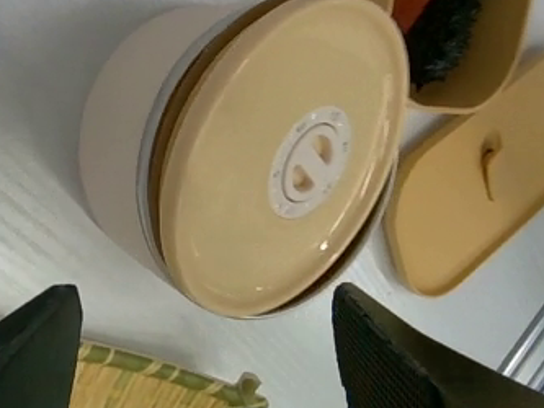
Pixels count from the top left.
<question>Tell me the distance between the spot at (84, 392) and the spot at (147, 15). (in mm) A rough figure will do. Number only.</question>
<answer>161</answer>
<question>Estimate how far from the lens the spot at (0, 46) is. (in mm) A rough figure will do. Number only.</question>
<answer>218</answer>
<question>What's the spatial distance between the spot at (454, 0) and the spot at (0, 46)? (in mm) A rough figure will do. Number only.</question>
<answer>221</answer>
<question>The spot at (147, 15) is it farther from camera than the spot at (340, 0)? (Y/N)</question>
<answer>Y.</answer>
